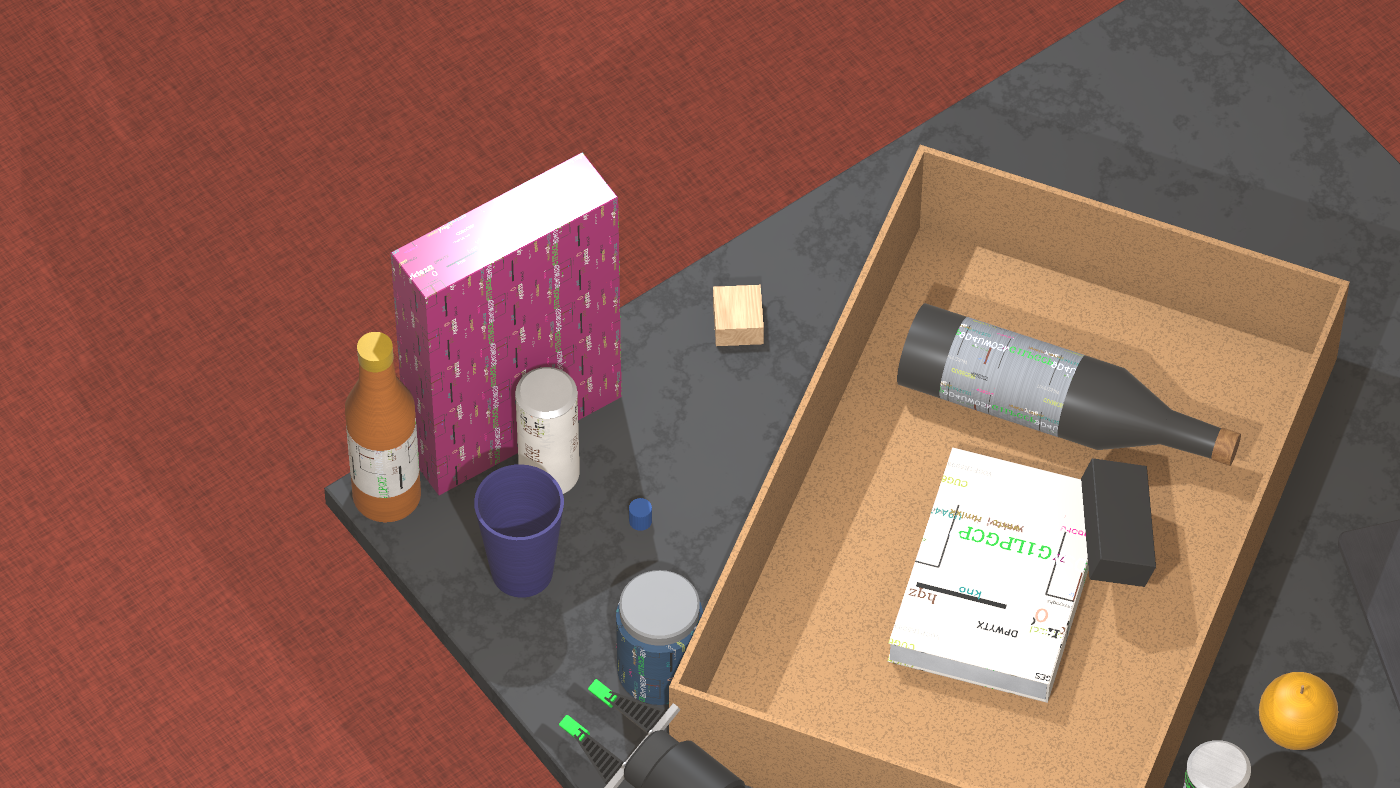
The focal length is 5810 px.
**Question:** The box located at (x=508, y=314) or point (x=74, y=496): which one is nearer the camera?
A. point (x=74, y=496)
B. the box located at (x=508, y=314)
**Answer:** B.

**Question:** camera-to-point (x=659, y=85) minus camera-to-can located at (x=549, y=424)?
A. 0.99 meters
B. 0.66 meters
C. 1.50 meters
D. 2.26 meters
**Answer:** C.

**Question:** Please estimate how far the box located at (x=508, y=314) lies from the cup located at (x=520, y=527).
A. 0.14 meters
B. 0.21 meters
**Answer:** B.

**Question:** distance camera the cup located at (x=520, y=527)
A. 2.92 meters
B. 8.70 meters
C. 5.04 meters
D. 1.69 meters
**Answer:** C.

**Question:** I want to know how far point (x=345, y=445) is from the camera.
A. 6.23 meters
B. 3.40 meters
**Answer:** A.

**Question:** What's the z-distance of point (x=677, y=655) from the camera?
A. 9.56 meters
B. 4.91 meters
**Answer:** B.

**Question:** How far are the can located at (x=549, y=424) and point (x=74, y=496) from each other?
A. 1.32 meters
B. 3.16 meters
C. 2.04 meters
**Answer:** A.

